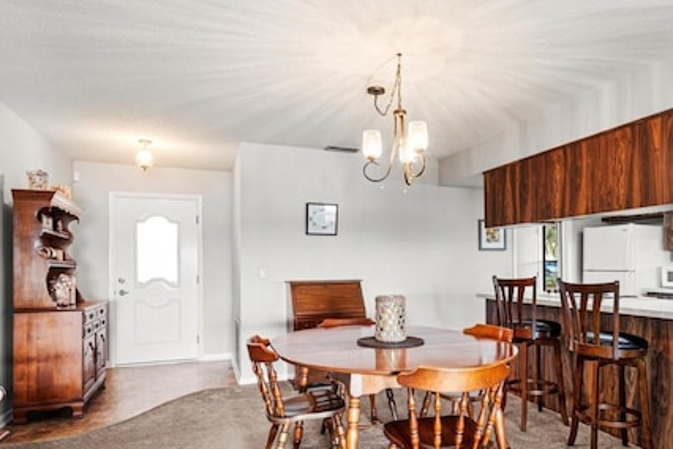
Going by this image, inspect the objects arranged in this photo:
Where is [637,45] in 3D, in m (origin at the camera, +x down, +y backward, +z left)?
(-1.03, -2.77, -1.72)

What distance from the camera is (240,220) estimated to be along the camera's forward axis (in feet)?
17.0

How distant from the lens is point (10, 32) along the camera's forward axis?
2968mm

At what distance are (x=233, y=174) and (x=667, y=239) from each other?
5217 mm

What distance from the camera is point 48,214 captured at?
4.34m

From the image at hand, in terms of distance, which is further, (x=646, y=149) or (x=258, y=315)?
(x=258, y=315)

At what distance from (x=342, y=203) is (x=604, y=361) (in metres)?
3.40

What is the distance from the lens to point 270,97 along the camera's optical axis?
3.82m

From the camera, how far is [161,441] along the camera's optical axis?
3369mm

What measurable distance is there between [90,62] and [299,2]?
155 cm

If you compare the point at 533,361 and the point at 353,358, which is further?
the point at 533,361

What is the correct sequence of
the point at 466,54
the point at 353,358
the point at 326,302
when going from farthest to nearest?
the point at 326,302 > the point at 466,54 > the point at 353,358

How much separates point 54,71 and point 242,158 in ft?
6.38

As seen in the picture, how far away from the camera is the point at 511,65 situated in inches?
122

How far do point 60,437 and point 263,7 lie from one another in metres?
3.08

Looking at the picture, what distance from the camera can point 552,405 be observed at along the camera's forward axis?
11.9 feet

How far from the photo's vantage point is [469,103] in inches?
151

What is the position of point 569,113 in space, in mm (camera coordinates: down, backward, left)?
(-860, -3756, -1802)

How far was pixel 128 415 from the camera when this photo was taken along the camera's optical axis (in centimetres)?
407

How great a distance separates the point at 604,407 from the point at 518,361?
1.03 meters

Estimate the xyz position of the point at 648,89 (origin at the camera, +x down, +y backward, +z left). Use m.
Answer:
(-0.87, -3.07, -2.00)

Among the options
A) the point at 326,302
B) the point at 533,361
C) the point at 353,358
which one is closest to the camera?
the point at 353,358

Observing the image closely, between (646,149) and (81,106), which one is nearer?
(646,149)
